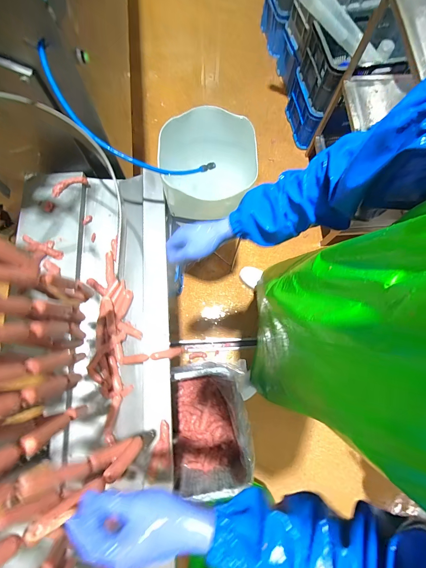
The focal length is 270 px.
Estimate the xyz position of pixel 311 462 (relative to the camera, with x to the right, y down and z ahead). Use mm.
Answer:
(467, 838, 1254)

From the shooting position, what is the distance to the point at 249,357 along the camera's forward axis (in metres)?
1.345

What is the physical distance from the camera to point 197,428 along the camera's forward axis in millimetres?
928

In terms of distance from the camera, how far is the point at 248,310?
55.70 inches

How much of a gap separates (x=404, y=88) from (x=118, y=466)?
1.694m

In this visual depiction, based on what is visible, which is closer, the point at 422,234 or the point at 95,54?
the point at 422,234

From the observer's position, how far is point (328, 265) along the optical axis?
1.153ft

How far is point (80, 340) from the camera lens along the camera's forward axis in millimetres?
557

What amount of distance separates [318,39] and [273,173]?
631mm

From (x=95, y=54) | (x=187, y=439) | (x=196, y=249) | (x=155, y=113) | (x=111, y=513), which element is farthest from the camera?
(x=155, y=113)

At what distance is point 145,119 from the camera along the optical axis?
161.2 cm

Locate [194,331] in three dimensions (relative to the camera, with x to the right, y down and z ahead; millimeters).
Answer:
(-95, 244, 1382)

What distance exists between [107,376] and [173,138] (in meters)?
0.731

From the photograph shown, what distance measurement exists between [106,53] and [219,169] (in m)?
0.923

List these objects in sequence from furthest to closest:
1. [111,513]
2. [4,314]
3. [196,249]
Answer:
[196,249] → [4,314] → [111,513]

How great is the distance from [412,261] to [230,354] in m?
1.199

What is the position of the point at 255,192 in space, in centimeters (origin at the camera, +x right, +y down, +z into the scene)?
(7.1, -15.3, 44.2)

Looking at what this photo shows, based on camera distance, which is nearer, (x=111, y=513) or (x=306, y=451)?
(x=111, y=513)

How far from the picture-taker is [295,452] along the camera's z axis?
126.8 centimetres

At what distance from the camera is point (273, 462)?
1.238m

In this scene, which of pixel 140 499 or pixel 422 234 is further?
pixel 140 499

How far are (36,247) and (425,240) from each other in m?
0.905

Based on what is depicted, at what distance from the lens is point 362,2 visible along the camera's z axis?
1267 mm
